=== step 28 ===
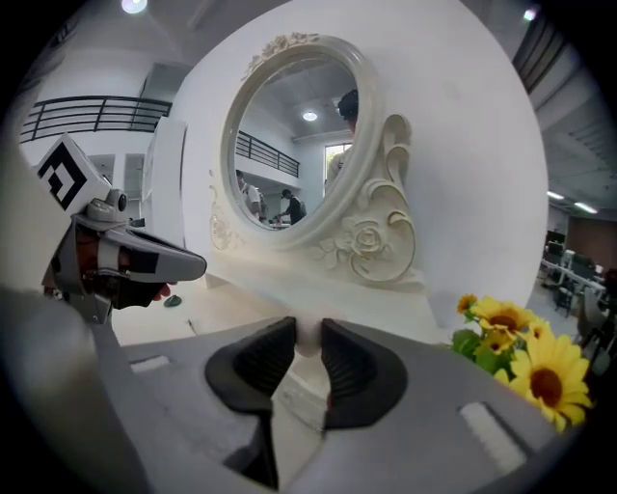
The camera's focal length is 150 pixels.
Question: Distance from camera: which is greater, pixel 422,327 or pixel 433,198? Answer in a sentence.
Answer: Of the two, pixel 422,327 and pixel 433,198, the farther is pixel 433,198.

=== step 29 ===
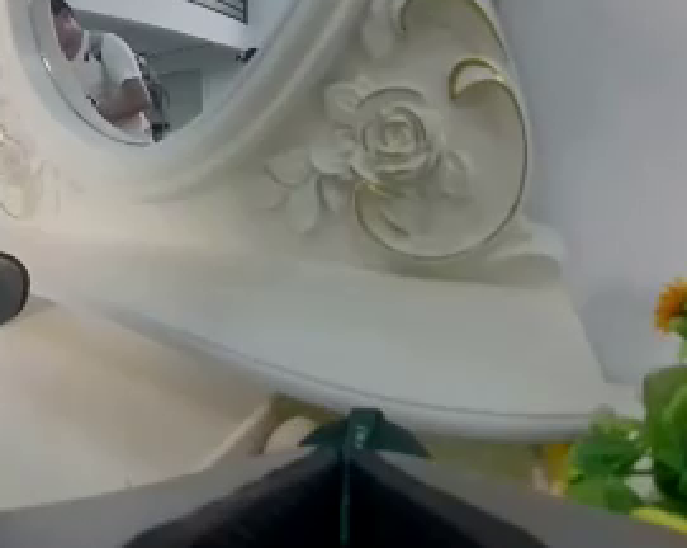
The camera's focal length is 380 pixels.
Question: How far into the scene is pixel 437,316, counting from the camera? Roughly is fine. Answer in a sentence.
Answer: From the viewpoint of this photo, pixel 437,316 is 220 mm away.

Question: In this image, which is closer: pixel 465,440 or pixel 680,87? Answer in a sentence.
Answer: Between pixel 465,440 and pixel 680,87, the lens is nearest to pixel 465,440.

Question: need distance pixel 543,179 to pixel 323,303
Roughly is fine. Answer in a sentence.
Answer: The vector from pixel 543,179 to pixel 323,303 has a length of 167 mm.

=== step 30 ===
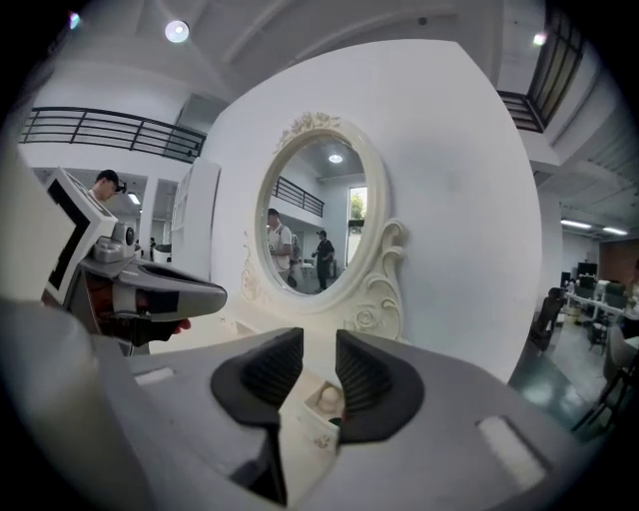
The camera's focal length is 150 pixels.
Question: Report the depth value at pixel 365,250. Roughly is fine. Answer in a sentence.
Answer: Pixel 365,250 appears at a camera distance of 339 mm.

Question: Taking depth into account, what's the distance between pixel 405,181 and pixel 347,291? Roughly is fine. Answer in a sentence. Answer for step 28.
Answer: Measured in 3D, the distance from pixel 405,181 to pixel 347,291 is 225 mm.

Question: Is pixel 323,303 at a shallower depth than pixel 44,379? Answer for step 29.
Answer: yes

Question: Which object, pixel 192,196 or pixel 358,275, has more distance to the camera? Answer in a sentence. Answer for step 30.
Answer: Depth comparison of pixel 192,196 and pixel 358,275: the farther is pixel 192,196.

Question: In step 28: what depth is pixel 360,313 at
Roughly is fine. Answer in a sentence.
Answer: The distance between the lens and pixel 360,313 is 198 mm.

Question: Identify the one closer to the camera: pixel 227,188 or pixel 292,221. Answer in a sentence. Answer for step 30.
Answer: Between pixel 227,188 and pixel 292,221, the one closer to the camera is pixel 292,221.

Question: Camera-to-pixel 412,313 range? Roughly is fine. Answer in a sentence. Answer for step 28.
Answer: Looking through the camera, pixel 412,313 is about 184 mm away.

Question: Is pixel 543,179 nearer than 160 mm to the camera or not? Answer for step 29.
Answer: no

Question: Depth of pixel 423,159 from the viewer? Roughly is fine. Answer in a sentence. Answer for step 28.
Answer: The depth of pixel 423,159 is 197 mm.

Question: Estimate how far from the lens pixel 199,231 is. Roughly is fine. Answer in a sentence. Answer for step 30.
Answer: Relative to the camera, pixel 199,231 sits at a depth of 1110 mm.

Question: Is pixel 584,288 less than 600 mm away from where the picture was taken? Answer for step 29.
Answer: yes

